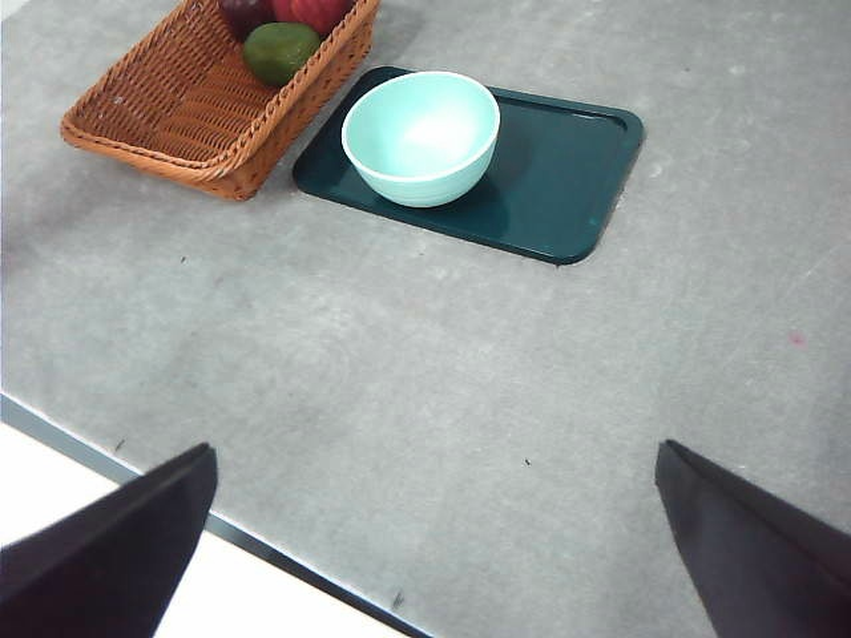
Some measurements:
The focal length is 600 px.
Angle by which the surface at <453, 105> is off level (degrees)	64
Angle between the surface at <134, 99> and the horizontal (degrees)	73
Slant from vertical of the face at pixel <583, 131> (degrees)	89
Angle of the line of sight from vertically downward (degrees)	33
